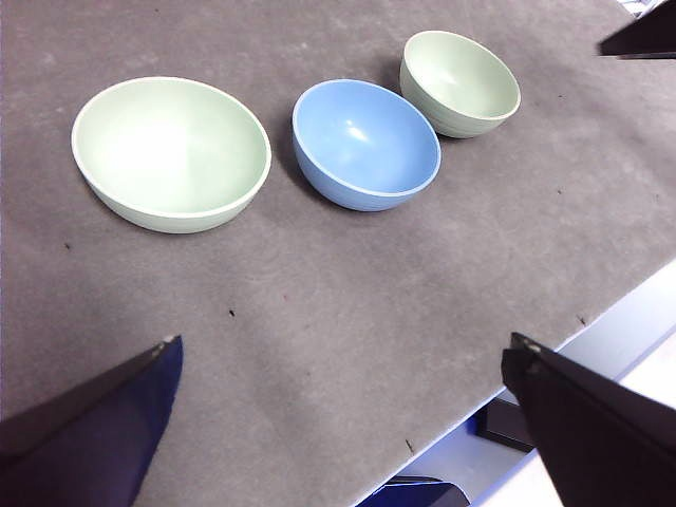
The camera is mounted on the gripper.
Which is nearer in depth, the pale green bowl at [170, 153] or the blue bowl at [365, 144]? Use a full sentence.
Of the blue bowl at [365, 144] and the pale green bowl at [170, 153], the one nearer the lens is the pale green bowl.
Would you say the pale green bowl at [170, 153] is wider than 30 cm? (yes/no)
no
